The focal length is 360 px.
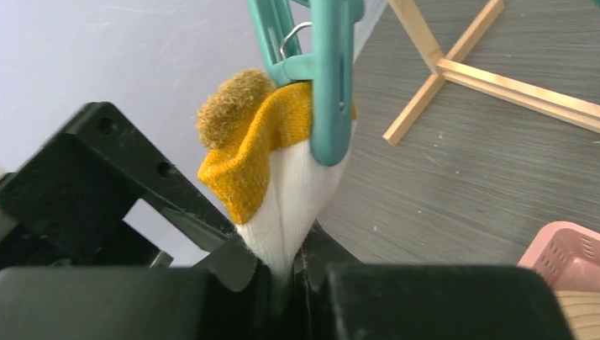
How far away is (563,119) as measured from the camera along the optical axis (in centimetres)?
43.5

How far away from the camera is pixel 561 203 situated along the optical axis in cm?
40.7

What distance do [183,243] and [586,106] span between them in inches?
25.57

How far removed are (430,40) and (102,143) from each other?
0.479m

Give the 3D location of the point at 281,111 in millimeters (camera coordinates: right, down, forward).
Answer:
(-4, -14, 85)

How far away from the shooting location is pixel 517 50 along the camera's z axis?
51.6 cm

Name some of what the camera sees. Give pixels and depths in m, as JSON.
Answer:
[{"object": "teal clip", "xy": [330, 59], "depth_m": 0.082}]

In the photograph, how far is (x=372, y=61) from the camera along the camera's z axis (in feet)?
2.268

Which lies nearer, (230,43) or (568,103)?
(568,103)

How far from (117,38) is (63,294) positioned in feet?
1.973

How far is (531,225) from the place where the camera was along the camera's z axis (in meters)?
0.417

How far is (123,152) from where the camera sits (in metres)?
0.159

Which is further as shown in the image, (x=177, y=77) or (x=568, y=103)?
(x=177, y=77)

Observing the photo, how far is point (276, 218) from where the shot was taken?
85mm

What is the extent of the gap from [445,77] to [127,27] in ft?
1.607

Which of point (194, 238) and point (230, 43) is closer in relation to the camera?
point (194, 238)

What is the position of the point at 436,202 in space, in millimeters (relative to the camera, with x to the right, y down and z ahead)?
(185, 44, 498)

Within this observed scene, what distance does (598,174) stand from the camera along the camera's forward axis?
0.398 meters
